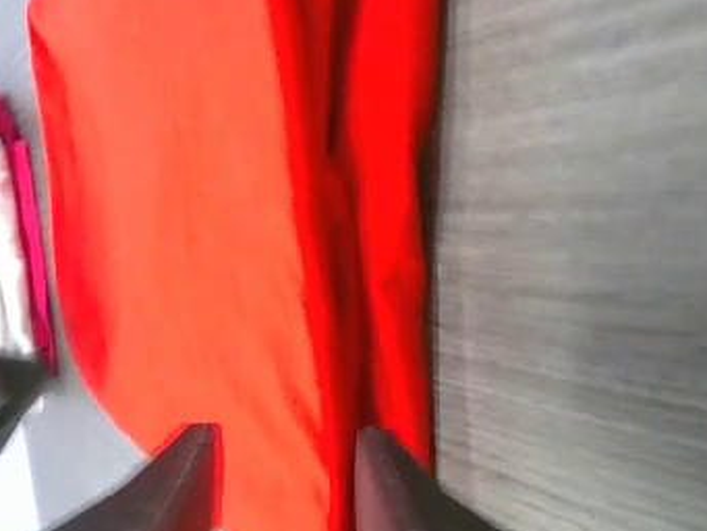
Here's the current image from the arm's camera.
From the wrist camera view, is the red cloth at 235,34 on the gripper's left side? Answer: yes
Teleop check — nudging the hand 4 inches forward, would it still be short of the red cloth at 235,34? Answer: no
